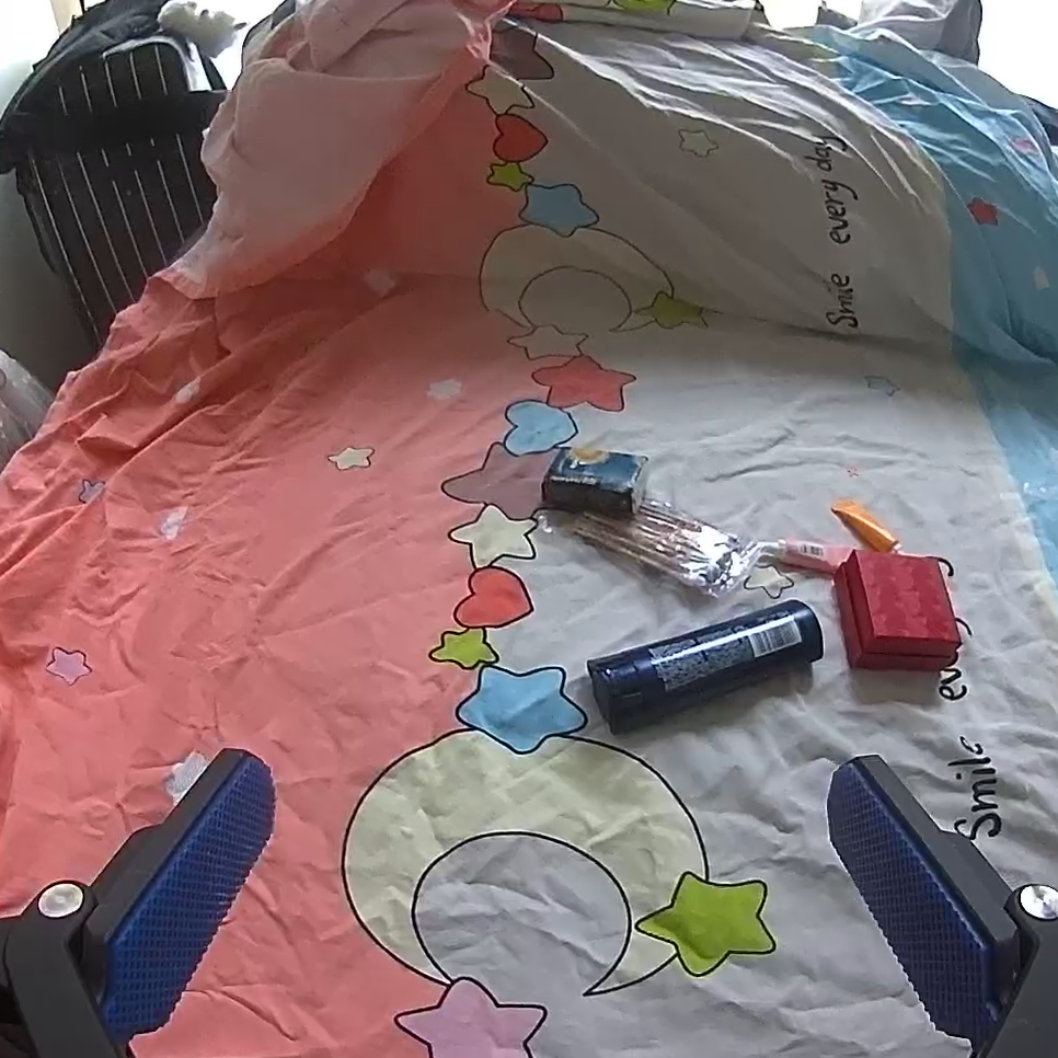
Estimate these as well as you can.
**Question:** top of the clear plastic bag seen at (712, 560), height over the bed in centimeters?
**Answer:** Roughly 1.8 cm

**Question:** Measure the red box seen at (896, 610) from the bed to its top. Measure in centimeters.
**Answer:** Roughly 3.5 cm

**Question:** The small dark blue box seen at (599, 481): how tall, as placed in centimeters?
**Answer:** Roughly 3.1 cm

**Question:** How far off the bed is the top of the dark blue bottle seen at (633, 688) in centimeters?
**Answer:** Roughly 3.2 cm

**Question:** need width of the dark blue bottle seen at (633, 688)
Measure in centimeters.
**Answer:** Roughly 3.8 cm

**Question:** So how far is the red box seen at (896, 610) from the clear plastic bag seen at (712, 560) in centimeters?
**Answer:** Roughly 12.1 cm

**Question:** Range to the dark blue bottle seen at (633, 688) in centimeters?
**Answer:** Roughly 34.9 cm

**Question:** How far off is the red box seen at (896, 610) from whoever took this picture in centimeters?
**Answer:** Roughly 37.2 cm

